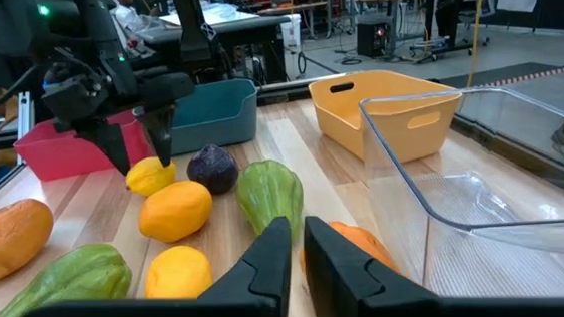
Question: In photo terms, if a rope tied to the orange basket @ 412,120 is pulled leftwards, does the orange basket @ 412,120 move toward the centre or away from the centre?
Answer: toward the centre

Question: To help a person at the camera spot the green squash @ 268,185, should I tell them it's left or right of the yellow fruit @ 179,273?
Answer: right

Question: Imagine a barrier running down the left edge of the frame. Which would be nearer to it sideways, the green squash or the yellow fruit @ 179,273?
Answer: the yellow fruit

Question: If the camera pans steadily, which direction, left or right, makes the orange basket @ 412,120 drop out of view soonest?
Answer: left

